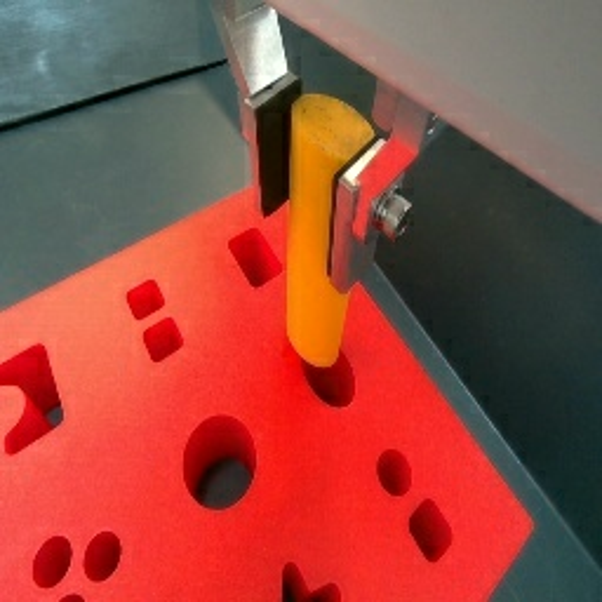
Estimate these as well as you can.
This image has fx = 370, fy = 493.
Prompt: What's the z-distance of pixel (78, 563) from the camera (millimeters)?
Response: 154 millimeters

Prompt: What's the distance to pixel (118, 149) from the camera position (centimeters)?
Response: 34.8 centimeters

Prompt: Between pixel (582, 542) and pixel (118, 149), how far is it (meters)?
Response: 0.429 meters

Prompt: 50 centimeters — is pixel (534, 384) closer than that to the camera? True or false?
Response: true

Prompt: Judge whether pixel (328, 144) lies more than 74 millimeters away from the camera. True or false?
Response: true

